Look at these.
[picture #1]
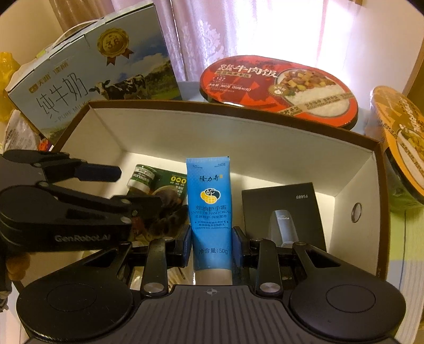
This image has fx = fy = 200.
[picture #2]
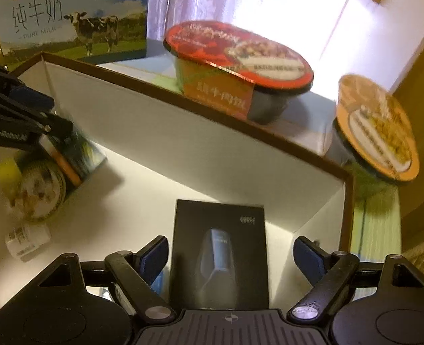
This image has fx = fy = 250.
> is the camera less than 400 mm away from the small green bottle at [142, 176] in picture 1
Yes
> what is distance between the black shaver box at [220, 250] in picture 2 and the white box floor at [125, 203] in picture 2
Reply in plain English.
Taking depth into account, the black shaver box at [220, 250] in picture 2 and the white box floor at [125, 203] in picture 2 are 116 mm apart.
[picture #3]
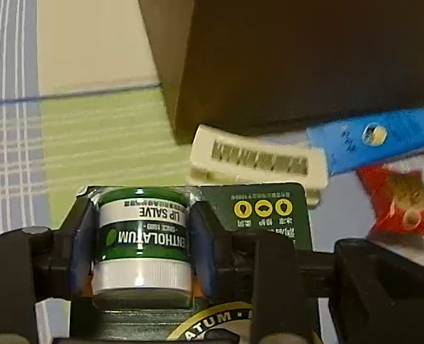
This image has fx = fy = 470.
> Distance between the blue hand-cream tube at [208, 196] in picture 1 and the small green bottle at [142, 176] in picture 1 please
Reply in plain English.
The direct distance between the blue hand-cream tube at [208, 196] in picture 1 and the small green bottle at [142, 176] in picture 1 works out to 130 mm.
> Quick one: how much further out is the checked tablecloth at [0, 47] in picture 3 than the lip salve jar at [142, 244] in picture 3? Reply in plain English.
The depth offset of the checked tablecloth at [0, 47] in picture 3 relative to the lip salve jar at [142, 244] in picture 3 is 189 mm.
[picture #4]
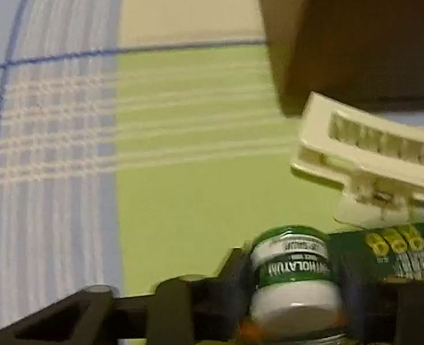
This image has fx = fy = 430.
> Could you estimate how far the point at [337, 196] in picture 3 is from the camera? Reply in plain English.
The distance between the camera and the point at [337, 196] in picture 3 comes out to 309 mm.
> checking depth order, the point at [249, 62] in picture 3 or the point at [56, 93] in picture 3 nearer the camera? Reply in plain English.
Out of the point at [249, 62] in picture 3 and the point at [56, 93] in picture 3, closest to the camera is the point at [249, 62] in picture 3.
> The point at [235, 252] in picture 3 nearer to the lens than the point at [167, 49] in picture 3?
Yes
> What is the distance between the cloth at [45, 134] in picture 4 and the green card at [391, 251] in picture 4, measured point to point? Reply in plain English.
The cloth at [45, 134] in picture 4 and the green card at [391, 251] in picture 4 sit about 177 mm from each other.
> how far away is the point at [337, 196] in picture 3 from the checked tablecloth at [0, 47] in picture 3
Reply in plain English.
Straight-line distance, the checked tablecloth at [0, 47] in picture 3 to the point at [337, 196] in picture 3: 265 mm.
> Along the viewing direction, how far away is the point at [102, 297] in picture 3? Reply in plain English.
From the lens, the point at [102, 297] in picture 3 is about 132 mm away.
